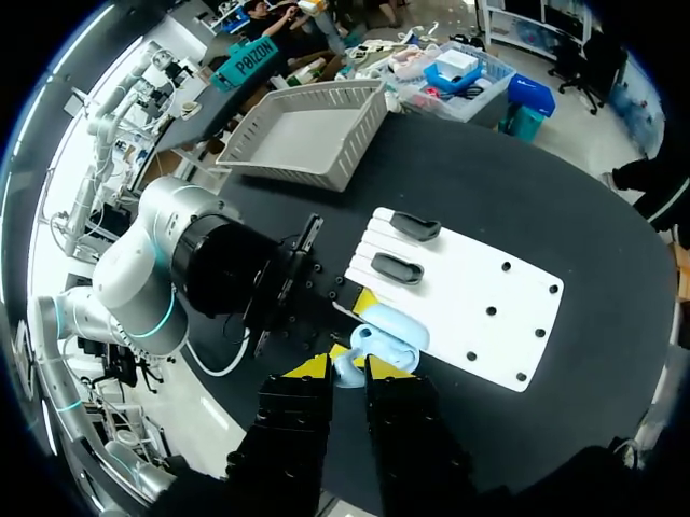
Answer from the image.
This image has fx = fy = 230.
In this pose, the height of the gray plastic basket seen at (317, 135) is 83 mm.
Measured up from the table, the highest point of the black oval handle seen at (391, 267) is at 42 mm.
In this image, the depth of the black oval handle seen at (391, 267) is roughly 271 mm.
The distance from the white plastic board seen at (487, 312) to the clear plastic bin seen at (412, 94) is 572 mm.
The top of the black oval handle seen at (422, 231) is 40 mm above the table.
